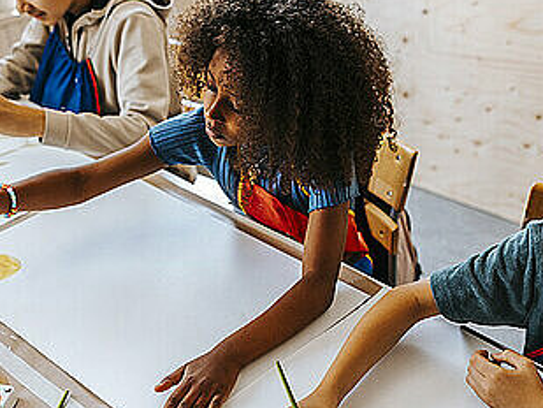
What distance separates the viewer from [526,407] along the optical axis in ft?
2.80

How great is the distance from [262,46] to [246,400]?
461 mm

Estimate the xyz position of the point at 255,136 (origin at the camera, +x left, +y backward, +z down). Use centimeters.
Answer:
(2, -107, -9)

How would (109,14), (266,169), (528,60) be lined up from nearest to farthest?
(266,169) < (109,14) < (528,60)

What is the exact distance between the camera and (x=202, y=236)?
1.22 metres

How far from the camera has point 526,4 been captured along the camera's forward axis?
7.83 feet

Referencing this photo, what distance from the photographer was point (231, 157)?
4.28 feet

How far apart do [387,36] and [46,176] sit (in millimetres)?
1749

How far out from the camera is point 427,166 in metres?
2.76

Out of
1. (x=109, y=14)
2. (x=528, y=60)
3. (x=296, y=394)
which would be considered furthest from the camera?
(x=528, y=60)

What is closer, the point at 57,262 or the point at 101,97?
the point at 57,262

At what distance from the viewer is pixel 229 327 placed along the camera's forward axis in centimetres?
102

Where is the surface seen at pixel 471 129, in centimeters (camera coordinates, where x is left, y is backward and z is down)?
(-67, -261, -25)

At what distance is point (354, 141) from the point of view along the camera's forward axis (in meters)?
1.10

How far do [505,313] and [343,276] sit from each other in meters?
0.24

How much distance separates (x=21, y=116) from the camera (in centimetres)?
147

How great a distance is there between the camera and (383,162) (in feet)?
4.50

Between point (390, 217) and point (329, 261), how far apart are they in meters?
0.32

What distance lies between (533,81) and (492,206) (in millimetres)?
440

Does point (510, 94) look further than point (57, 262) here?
Yes

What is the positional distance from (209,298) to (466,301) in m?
0.35

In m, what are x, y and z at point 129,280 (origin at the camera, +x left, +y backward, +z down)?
(0.21, -1.11, 0.11)
